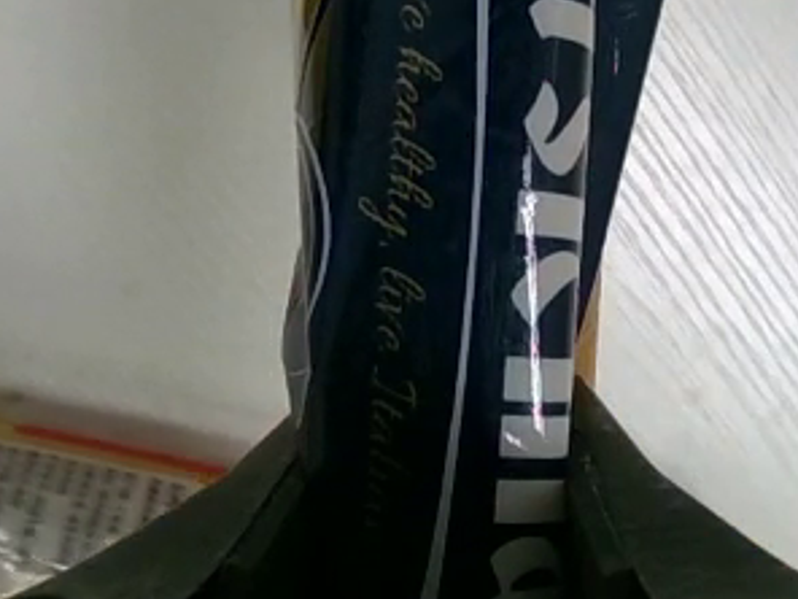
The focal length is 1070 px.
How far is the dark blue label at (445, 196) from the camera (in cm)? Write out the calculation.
Real size ≈ 2.8 cm
Edges: (305, 189), (583, 204)
Size in pixels = √((583 - 305)² + (204 - 189)²) = 278 px
Distance = focal length · real size / size in pixels = 1070 · 2.8 / 278 = 10.8 cm
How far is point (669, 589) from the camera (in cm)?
7.7
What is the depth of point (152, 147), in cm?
25.9
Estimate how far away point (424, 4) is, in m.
0.103
